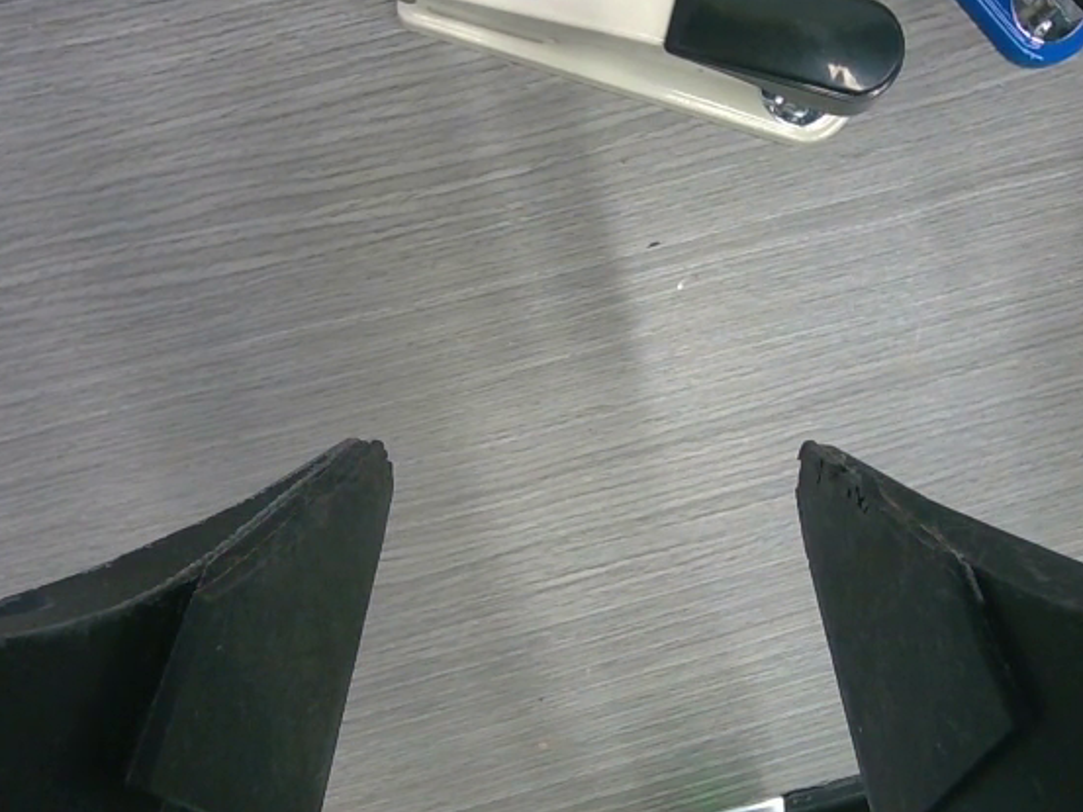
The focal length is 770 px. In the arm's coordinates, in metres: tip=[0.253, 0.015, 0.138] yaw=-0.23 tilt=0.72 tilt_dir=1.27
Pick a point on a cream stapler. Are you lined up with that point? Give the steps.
Cream stapler: at (645, 22)
Spot straight below the gripper: (571, 358)
Offset right in the image ≈ 0.020 m
Offset up in the image ≈ 0.100 m
Image right, in the arm's axes = (cos(yaw), sin(yaw)) = (cos(-0.23), sin(-0.23)) = (0.974, -0.228)
Image up, in the arm's axes = (-sin(yaw), cos(yaw)) = (0.228, 0.974)
Move = offset right × image right + offset up × image up = 0.020 × (0.974, -0.228) + 0.100 × (0.228, 0.974) = (0.042, 0.093) m
Goal = tip + move = (0.253, 0.015) + (0.042, 0.093) = (0.295, 0.108) m
Distance to move = √(0.042² + 0.093²) = 0.102 m
Lined up (within 0.02 m)? 0.102 ≥ 0.02, so no
